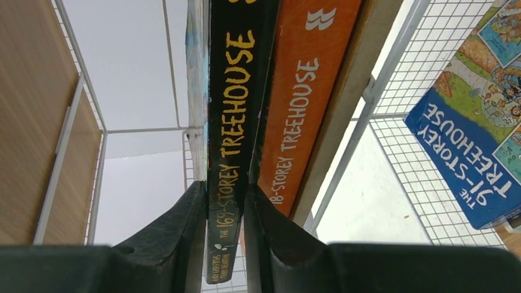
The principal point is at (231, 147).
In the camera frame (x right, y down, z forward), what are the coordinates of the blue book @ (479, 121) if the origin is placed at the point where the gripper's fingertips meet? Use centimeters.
21.5, -4.1, 12.7
